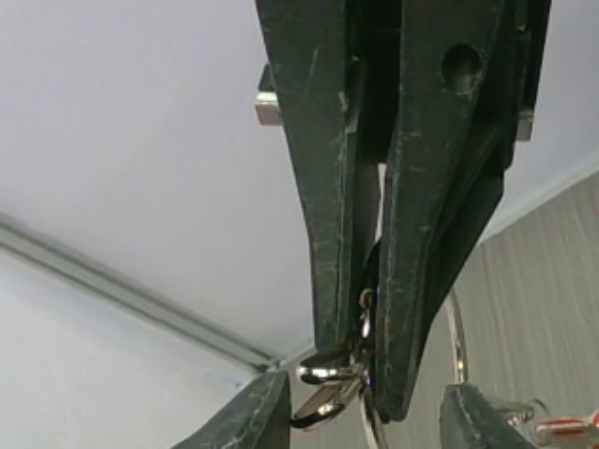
Q1. How far is the spot at (584,336) from where the picture was taken? No need to be exact. Spell it out.
A1. Sixty-three centimetres.

Q2. distance from camera to the spot at (52,103)? No need to be exact. Spell it out.
A2. Seventy-nine centimetres.

Q3. Depth reading at the spot at (218,235)? No need to be exact. Spell it out.
A3. Ninety-one centimetres.

Q4. What is the distance between the camera and the spot at (336,254)? No need to be exact. Spell it out.
A4. Sixteen centimetres.

Q5. How far apart are the spot at (74,29) and the spot at (52,103) in real space, point to point? No need to be exact. Spell it out.
A5. Nine centimetres.

